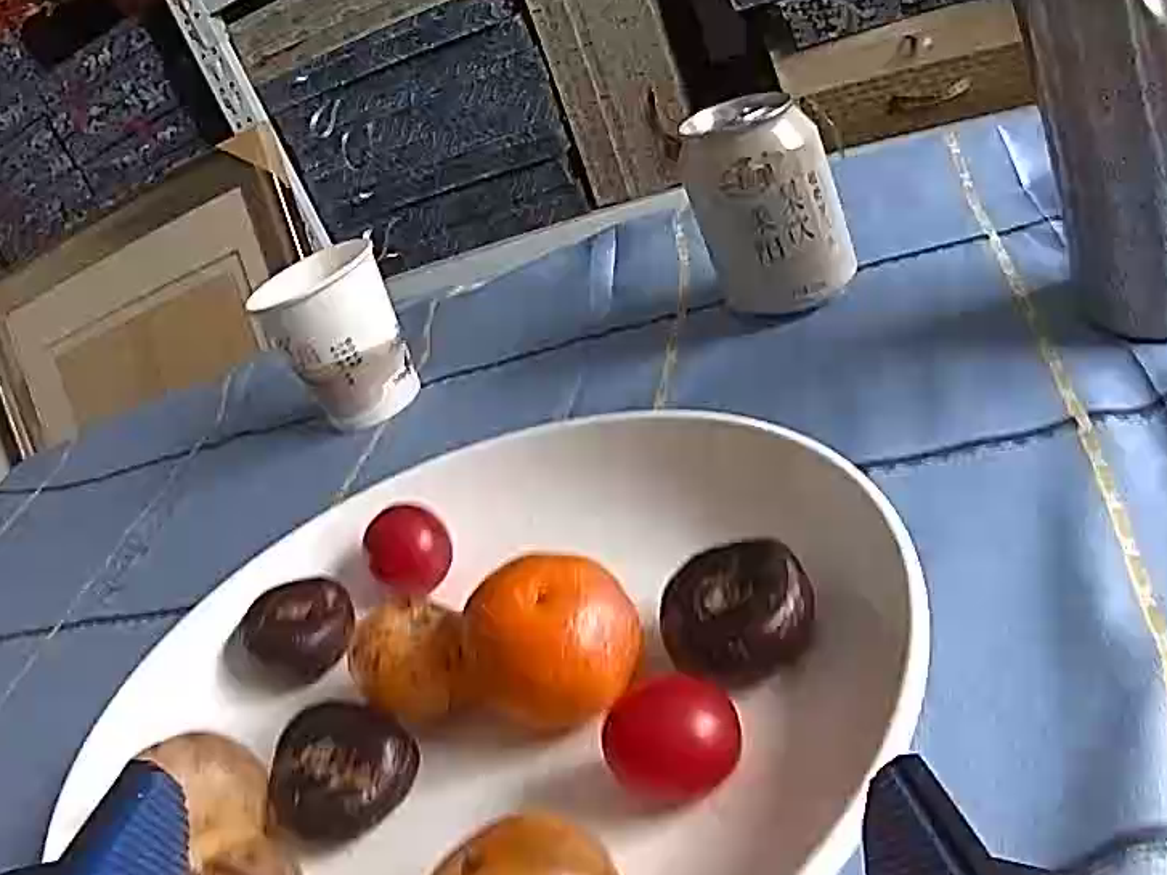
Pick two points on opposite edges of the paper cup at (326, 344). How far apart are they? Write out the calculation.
True size ≈ 6.1 cm
Opposite edges: (285, 360), (397, 317)
Apparent size = √((397 − 285)² + (360 − 317)²) = 120 px
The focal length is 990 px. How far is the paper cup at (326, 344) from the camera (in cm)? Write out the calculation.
Distance = focal length × true size ÷ apparent size = 990 × 6.1 ÷ 120 = 50.3 cm
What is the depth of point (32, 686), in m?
0.427
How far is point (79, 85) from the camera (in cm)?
137.2
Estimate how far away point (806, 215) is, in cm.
39.8
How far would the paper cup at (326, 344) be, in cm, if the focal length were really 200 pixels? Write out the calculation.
Distance = focal length × true size ÷ apparent size = 200 × 6.1 ÷ 120 = 10.2 cm
